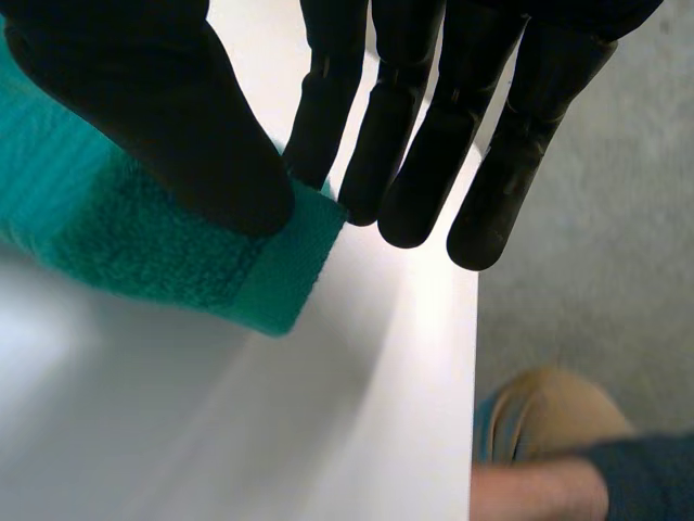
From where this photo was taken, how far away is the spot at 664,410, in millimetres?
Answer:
roughly 803 mm
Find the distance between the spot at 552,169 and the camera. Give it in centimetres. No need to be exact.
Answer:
roughly 63 cm
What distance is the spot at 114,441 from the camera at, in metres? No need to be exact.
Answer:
roughly 0.14 m
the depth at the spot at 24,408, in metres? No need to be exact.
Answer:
roughly 0.13 m
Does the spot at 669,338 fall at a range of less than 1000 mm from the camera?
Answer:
yes
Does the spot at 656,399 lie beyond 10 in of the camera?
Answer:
yes
